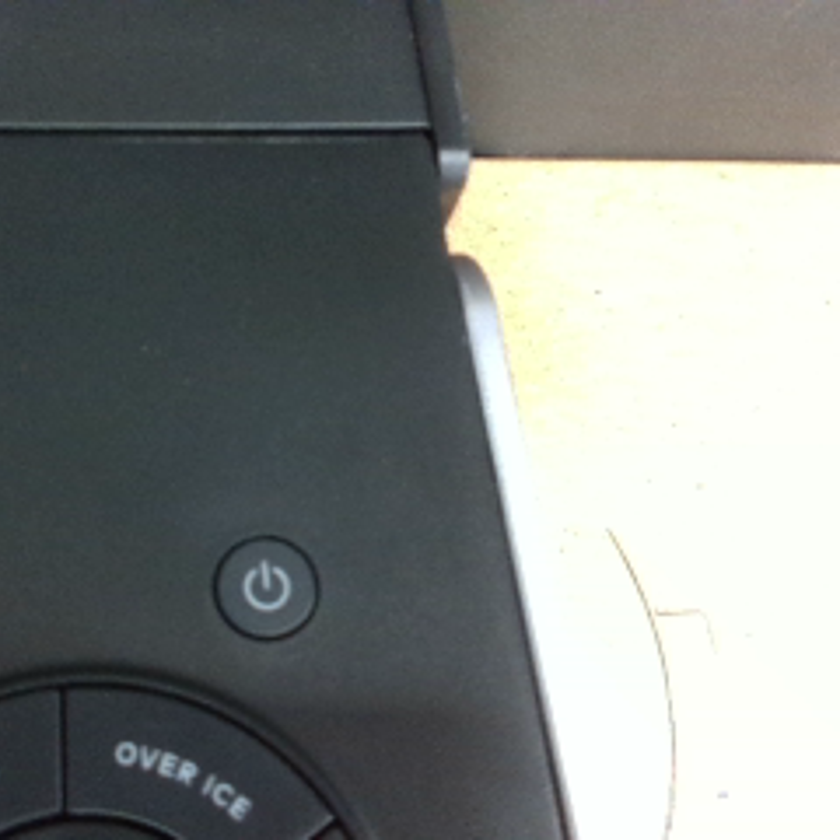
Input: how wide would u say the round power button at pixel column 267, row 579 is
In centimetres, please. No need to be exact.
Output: 1
